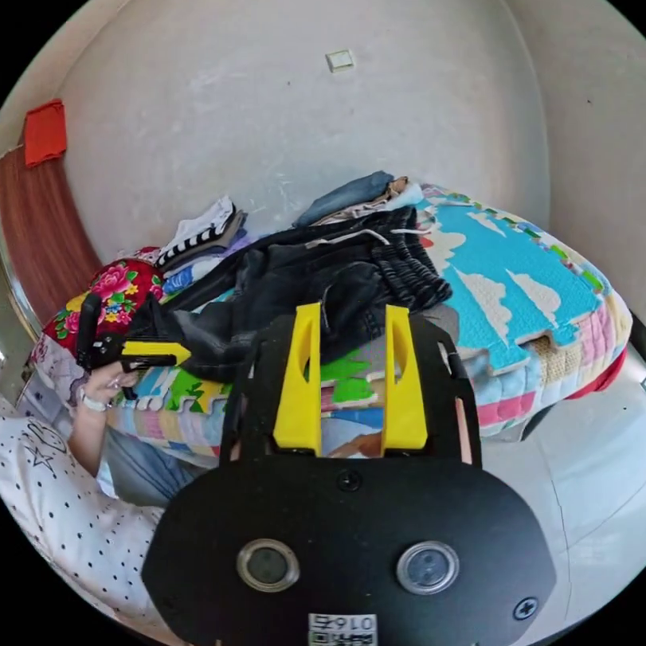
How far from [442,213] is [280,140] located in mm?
1157

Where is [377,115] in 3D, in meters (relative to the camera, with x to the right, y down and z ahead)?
(0.319, -1.319, 1.011)

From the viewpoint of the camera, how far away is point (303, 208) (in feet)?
4.766

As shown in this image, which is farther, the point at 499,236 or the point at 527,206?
the point at 527,206

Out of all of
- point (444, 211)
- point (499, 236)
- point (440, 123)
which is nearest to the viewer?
point (499, 236)

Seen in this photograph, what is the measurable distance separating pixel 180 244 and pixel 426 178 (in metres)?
1.692

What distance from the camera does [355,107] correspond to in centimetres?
98.8

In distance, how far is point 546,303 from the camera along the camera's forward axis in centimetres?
25.8

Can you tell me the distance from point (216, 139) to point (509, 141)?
2167 millimetres

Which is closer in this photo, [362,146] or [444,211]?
[444,211]

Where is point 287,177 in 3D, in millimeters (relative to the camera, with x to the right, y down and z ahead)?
(-258, -976, 1312)

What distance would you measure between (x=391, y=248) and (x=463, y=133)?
55.62 inches

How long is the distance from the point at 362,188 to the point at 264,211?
0.809 m

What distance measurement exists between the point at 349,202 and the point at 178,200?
1.375 m

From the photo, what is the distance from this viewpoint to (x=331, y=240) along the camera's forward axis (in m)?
0.777

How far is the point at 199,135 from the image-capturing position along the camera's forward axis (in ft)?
3.546

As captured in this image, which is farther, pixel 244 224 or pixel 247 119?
pixel 244 224

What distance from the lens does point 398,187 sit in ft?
2.816

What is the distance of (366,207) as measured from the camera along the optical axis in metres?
0.919

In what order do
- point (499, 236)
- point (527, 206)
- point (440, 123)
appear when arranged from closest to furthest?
point (499, 236) < point (440, 123) < point (527, 206)

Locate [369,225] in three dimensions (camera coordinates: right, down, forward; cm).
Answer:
(17.4, -37.3, 79.5)

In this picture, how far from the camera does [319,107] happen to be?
1.000m

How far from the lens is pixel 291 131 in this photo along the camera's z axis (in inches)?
43.65
